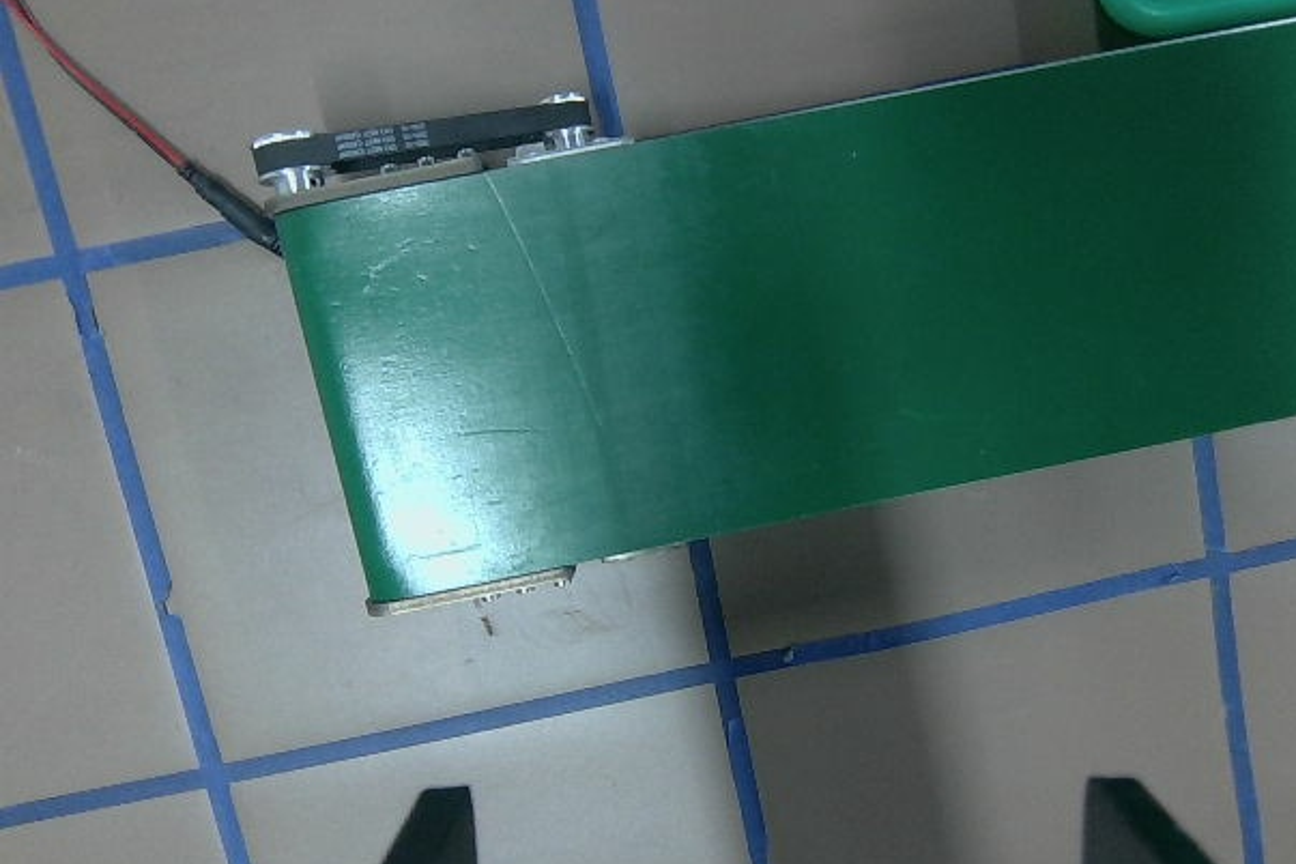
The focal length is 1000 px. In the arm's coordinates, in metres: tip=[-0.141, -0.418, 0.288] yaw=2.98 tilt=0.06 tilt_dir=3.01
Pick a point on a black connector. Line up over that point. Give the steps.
Black connector: pixel (231, 205)
Where the gripper would land: (695, 532)
Gap right in the picture ≈ -0.190 m
Gap up in the picture ≈ 0.134 m
Picture right, in the arm's axes = (cos(yaw), sin(yaw)) = (cos(2.98), sin(2.98)) = (-0.987, 0.161)
Picture up, in the arm's axes = (-sin(yaw), cos(yaw)) = (-0.161, -0.987)
Move = gap right × picture right + gap up × picture up = -0.190 × (-0.987, 0.161) + 0.134 × (-0.161, -0.987) = (0.166, -0.163) m
New position = tip + move = (-0.141, -0.418) + (0.166, -0.163) = (0.025, -0.581) m
Distance to move = √(0.166² + (-0.163)²) = 0.233 m
Lined up to begin with (within 0.02 m)? 0.233 ≥ 0.02, so no
